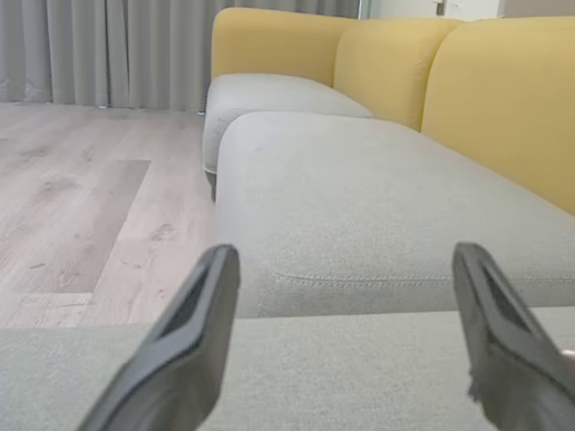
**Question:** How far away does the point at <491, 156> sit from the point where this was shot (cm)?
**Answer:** Maybe 120 cm.

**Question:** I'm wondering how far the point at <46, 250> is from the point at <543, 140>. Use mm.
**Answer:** Approximately 1202 mm.

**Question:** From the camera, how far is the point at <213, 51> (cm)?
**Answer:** I'd estimate 285 cm.

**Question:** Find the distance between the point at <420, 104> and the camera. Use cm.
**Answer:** Around 168 cm.

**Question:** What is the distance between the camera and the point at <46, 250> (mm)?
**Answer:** Its depth is about 1437 mm.

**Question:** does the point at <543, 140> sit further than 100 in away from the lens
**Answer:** No

